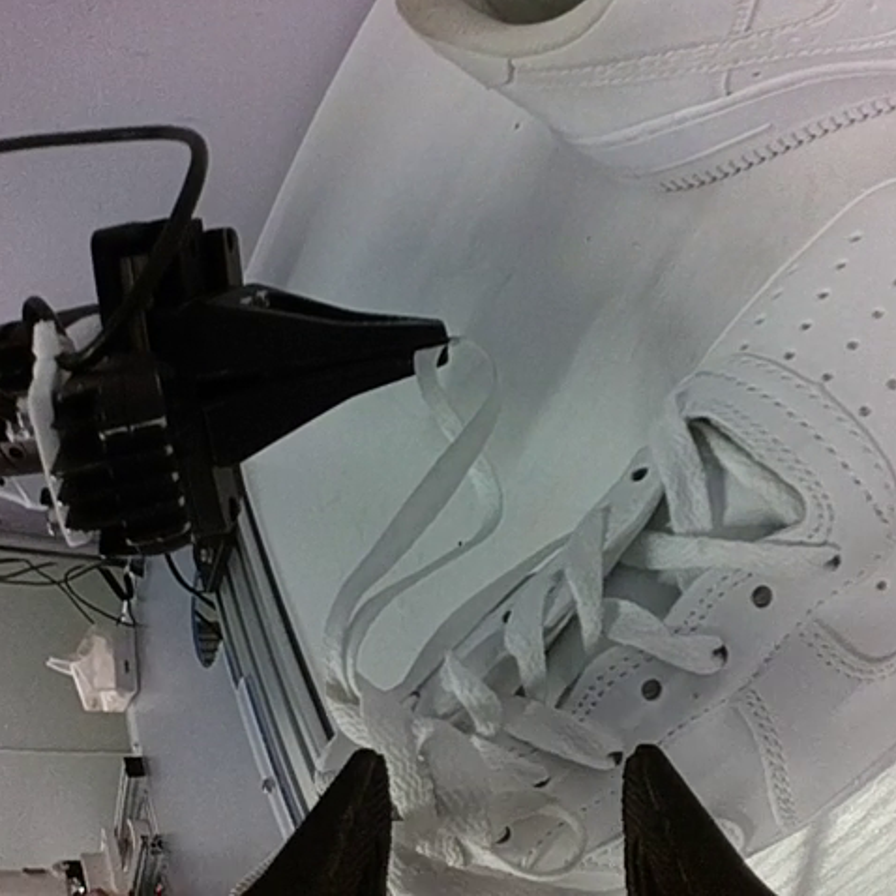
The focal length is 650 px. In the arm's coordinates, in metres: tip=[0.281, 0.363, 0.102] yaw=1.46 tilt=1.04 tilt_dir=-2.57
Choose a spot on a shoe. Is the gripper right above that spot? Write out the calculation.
Shoe: pixel (681, 90)
Going straight down, the gripper lands at: (580, 756)
Error right in the picture ≈ 0.016 m
Error up in the picture ≈ 0.164 m
Picture right, in the arm's axes = (cos(yaw), sin(yaw)) = (cos(1.46), sin(1.46)) = (0.111, 0.994)
Picture up, in the arm's axes = (-sin(yaw), cos(yaw)) = (-0.994, 0.111)
Move = error right × picture right + error up × picture up = 0.016 × (0.111, 0.994) + 0.164 × (-0.994, 0.111) = (-0.161, 0.034) m
Goal = tip + move = (0.281, 0.363) + (-0.161, 0.034) = (0.120, 0.397) m
Distance to move = √((-0.161)² + 0.034²) = 0.165 m
Lined up (within 0.02 m)? 0.165 ≥ 0.02, so no
